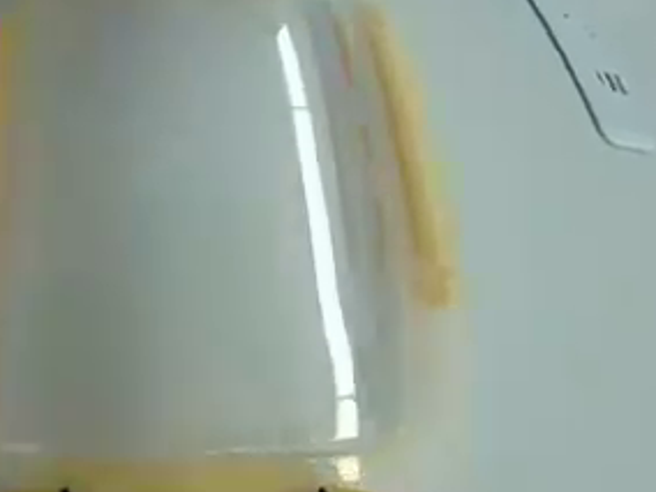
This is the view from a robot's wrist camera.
Question: What distance is the spot at pixel (403, 248) from the camera at in cm? Reply in plain English.
Answer: The camera depth at the spot at pixel (403, 248) is 16.9 centimetres.

Question: Give an estimate of the distance between the spot at pixel (301, 172) and the spot at pixel (192, 391). [cm] Reply in plain English.
Answer: As the crow flies, the spot at pixel (301, 172) to the spot at pixel (192, 391) is 8.3 centimetres.

Question: Which one is less deep in the scene, the spot at pixel (301, 172) or the spot at pixel (192, 391)? Reply in plain English.
Answer: Out of the spot at pixel (301, 172) and the spot at pixel (192, 391), closest to the camera is the spot at pixel (192, 391).

Question: Give the depth of the spot at pixel (405, 246) relative to the camera. [cm] Reply in plain English.
Answer: The estimated depth of the spot at pixel (405, 246) from the camera is 17.0 centimetres.

Question: Of the spot at pixel (165, 343) and the spot at pixel (590, 88), which is a longer way from the camera? Reply in plain English.
Answer: Depth comparison of the spot at pixel (165, 343) and the spot at pixel (590, 88): the farther is the spot at pixel (590, 88).

Question: The spot at pixel (144, 250) is how far from the camera in cm? Reply in plain English.
Answer: From the lens, the spot at pixel (144, 250) is about 14.3 centimetres away.

